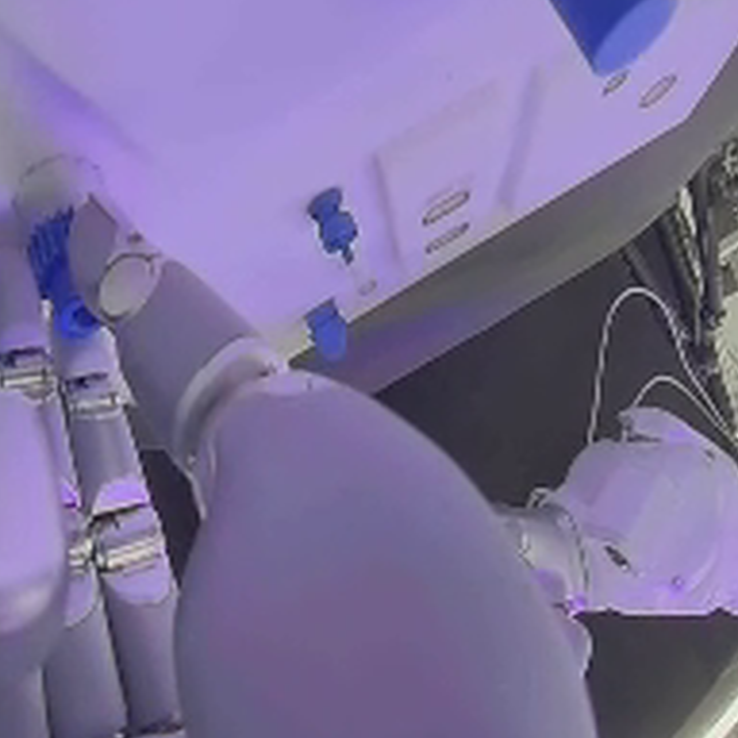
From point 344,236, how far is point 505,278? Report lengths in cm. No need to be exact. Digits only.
34

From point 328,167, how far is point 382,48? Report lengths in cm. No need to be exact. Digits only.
6

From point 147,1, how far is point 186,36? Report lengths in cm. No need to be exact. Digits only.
1

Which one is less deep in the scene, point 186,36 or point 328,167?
point 186,36

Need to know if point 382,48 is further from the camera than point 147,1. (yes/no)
Yes.

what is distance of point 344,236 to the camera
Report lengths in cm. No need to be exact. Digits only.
19

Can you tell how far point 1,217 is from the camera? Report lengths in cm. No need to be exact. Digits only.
10

